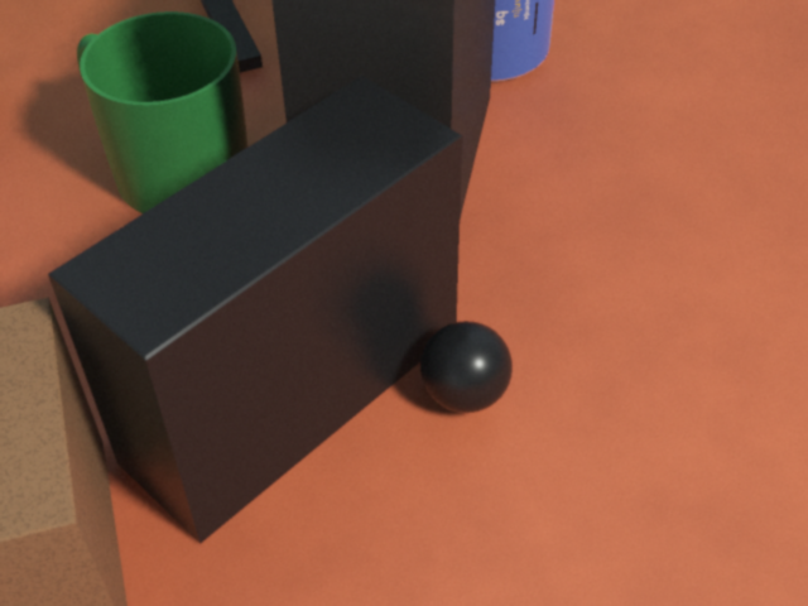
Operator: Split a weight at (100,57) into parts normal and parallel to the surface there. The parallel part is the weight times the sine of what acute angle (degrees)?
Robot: 90
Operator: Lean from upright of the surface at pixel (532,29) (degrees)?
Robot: 0
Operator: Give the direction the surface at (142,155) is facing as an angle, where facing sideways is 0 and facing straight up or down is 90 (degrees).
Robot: 2
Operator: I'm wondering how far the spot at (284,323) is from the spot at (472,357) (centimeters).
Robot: 9.2
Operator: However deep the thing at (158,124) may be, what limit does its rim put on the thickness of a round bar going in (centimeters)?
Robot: 7.0
